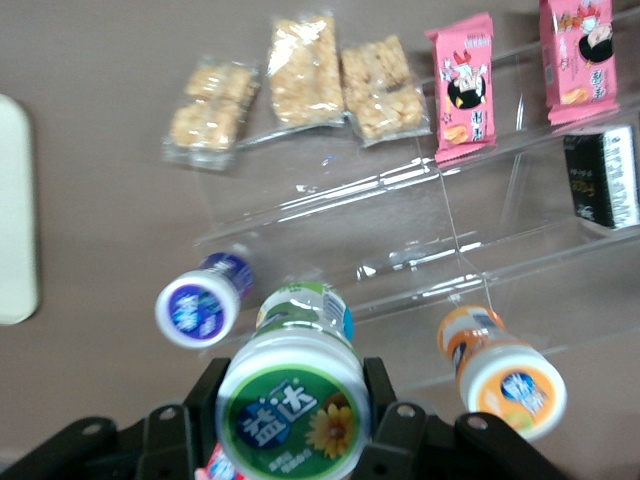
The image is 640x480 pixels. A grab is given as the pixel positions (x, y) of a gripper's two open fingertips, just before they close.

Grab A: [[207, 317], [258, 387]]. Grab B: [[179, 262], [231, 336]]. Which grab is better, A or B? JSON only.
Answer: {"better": "B", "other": "finger_hits_object"}

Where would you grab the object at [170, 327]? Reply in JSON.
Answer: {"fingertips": [[172, 265], [243, 330]]}

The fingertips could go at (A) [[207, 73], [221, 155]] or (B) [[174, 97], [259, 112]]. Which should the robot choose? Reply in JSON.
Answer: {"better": "B", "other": "too_narrow"}

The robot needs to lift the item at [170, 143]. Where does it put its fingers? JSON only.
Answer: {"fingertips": [[172, 118], [254, 123]]}

